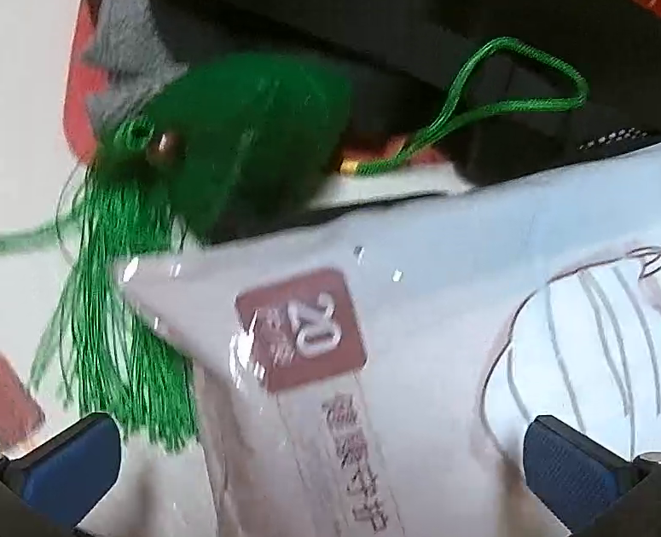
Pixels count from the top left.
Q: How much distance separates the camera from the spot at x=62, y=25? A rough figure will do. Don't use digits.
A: two hundred forty-two millimetres
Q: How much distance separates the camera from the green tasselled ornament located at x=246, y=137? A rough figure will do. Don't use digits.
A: one hundred sixty-seven millimetres
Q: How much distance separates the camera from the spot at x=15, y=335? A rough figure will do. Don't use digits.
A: one hundred eighty-eight millimetres
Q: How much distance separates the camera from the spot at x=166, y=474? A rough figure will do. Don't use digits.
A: one hundred seventy-six millimetres
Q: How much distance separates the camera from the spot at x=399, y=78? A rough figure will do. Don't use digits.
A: two hundred two millimetres
